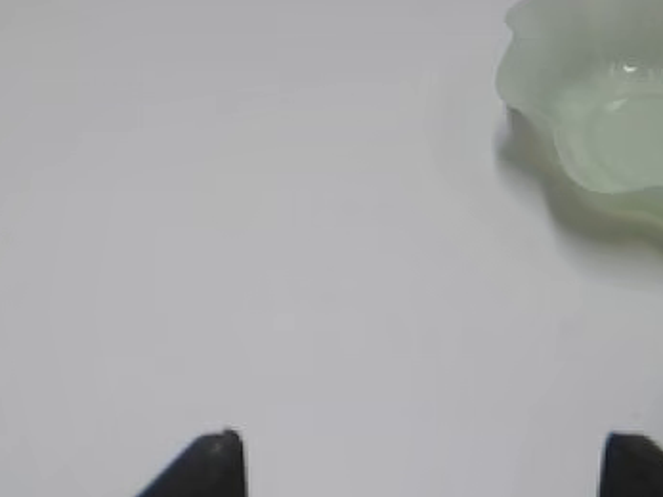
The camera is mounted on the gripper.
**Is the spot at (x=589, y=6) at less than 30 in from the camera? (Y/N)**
Y.

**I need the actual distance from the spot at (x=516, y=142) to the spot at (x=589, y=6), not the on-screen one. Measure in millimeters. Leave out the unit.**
98

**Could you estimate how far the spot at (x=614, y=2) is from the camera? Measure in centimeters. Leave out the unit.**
55.5

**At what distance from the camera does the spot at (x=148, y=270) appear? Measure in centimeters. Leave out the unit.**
46.3

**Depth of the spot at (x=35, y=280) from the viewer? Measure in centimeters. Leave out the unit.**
45.9

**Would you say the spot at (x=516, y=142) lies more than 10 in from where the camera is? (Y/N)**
Y.

